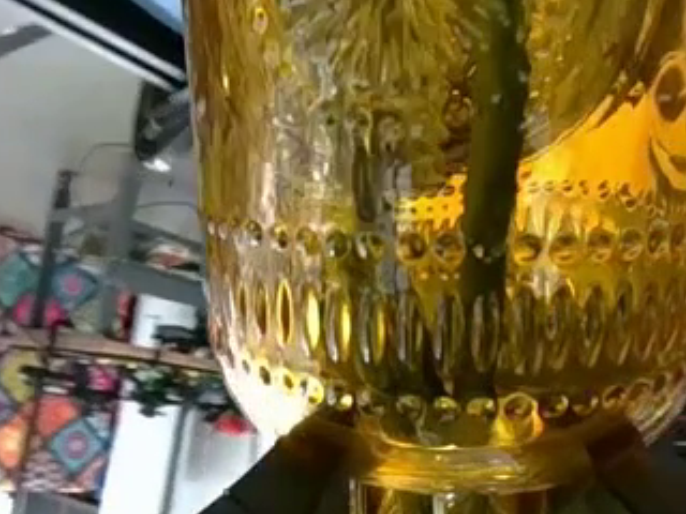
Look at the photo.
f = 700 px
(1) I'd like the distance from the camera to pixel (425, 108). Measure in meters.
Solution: 0.072
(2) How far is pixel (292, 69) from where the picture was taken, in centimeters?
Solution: 7.6
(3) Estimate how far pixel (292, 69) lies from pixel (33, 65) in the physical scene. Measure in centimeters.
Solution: 234.4
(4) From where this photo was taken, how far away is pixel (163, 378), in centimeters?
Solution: 325.5
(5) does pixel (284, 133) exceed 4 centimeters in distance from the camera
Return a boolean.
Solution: True
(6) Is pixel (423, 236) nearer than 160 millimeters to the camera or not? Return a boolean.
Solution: True
